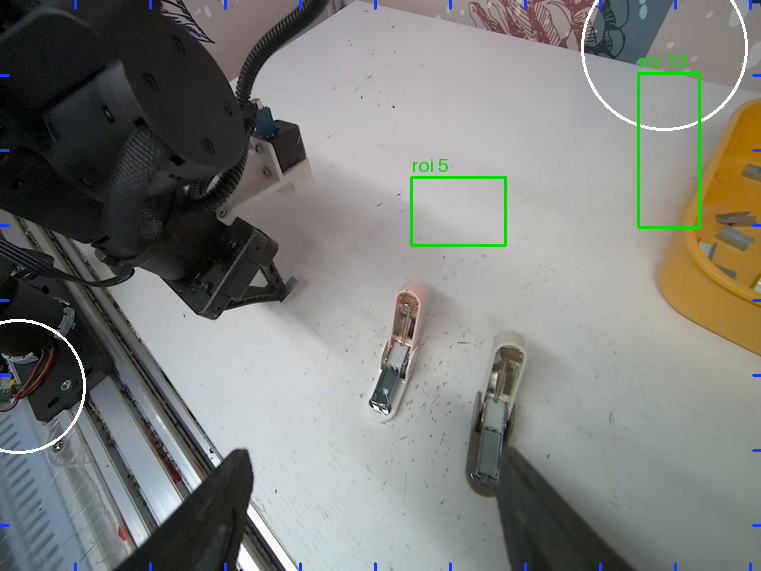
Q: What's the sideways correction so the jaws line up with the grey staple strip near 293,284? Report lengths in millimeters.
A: left by 84
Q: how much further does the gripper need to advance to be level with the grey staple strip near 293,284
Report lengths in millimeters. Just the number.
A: 250
